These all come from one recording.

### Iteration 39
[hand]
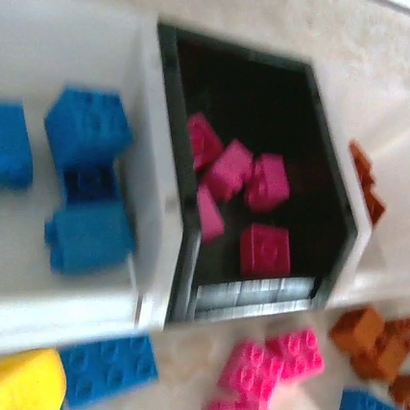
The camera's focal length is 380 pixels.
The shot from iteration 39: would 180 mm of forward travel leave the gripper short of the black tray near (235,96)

Yes.


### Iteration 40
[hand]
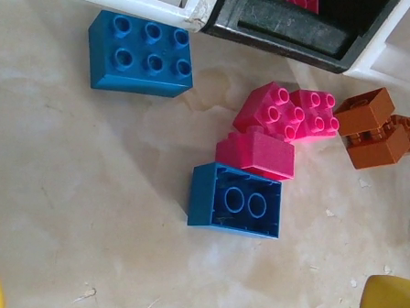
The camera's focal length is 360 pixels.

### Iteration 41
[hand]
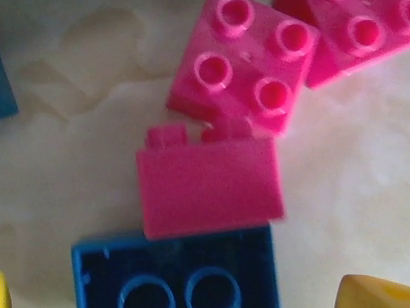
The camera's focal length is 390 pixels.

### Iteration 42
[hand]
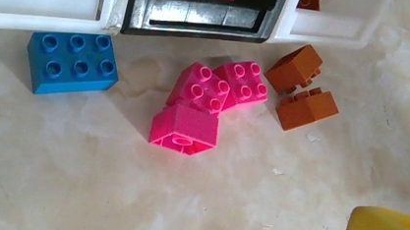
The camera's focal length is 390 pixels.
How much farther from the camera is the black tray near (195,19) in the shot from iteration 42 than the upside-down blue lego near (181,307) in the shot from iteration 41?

160 mm.

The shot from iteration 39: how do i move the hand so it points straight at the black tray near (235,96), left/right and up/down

12 mm to the left and 39 mm up.

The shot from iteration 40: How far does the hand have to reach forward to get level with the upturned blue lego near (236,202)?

Approximately 90 mm.

